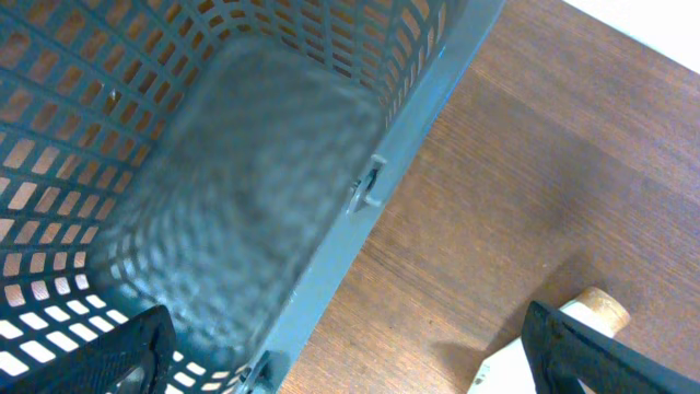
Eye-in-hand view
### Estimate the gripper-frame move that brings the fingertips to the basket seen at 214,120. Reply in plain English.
The fingertips will meet the basket seen at 214,120 after a gripper-frame move of 165 millimeters to the left, 32 millimeters down and 351 millimeters forward.

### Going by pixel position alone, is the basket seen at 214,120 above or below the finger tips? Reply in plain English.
In the picture, the basket seen at 214,120 is above the finger tips.

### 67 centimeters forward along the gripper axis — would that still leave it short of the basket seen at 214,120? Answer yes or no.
no

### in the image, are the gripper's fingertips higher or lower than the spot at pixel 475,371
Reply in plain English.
The gripper's fingertips are higher in the image.

